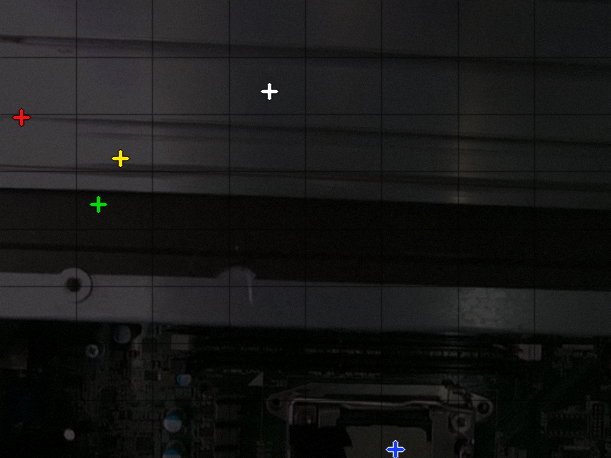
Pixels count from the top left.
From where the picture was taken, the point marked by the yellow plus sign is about 9.8 inches away.
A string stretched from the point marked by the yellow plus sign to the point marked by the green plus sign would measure 7.7 inches.
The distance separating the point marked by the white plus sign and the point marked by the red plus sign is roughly 5.0 inches.
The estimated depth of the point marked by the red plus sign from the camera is 9.6 inches.
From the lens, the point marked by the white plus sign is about 9.9 inches away.
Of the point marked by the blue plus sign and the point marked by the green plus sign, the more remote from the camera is the point marked by the blue plus sign.
